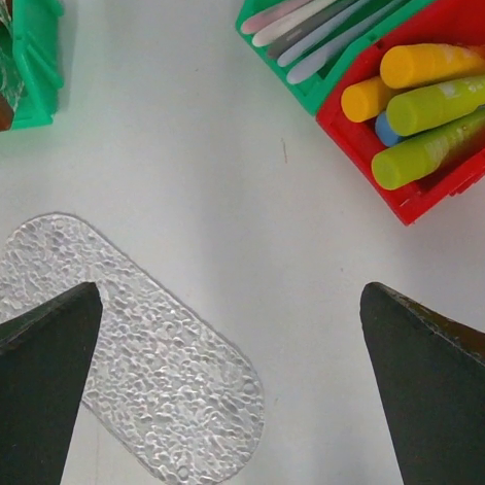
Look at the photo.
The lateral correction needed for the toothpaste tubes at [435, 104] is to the right.
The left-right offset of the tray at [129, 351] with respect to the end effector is 8.6 cm to the left.
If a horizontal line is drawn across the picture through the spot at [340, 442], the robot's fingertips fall above it.
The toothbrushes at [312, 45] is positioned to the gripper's right.
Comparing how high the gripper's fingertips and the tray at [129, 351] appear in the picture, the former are higher.
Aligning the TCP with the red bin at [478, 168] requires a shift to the right.
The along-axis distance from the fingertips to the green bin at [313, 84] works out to 24.9 cm.
